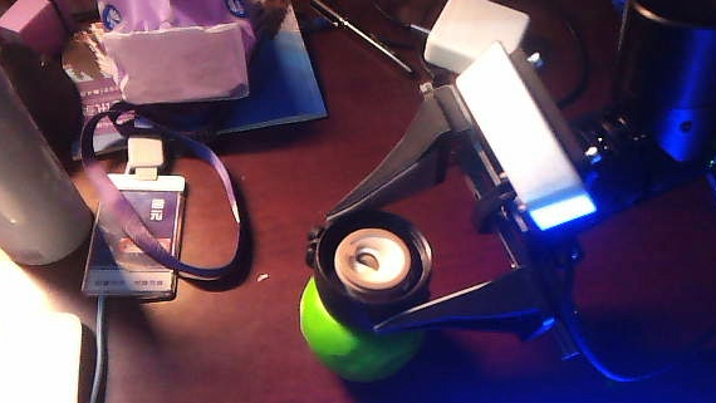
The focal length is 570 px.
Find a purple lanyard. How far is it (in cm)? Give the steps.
Pixel: (135, 227)
Edges: (124, 230), (208, 147)
Size in the image = √((208 − 124)² + (230 − 147)²) = 118 px
Actual size ≈ 9.5 cm
Distance = focal length × actual size ÷ size in the image = 570 × 9.5 ÷ 118 = 45.9 cm
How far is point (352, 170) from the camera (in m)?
0.475
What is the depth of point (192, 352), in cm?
38.8
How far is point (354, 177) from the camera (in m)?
0.471
